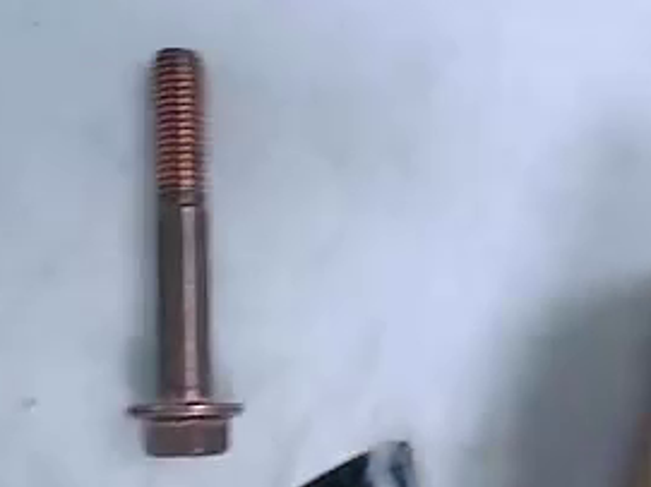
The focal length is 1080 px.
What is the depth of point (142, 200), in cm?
20.5
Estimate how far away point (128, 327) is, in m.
0.204
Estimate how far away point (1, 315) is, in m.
0.202
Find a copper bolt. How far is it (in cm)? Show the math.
Pixel: (183, 418)
Edges: (184, 51), (184, 454)
Size in the image = 454 − 51 = 403 px
True size ≈ 7.3 cm
Distance from the camera = focal length × true size / size in the image = 1080 × 7.3 / 403 = 19.6 cm
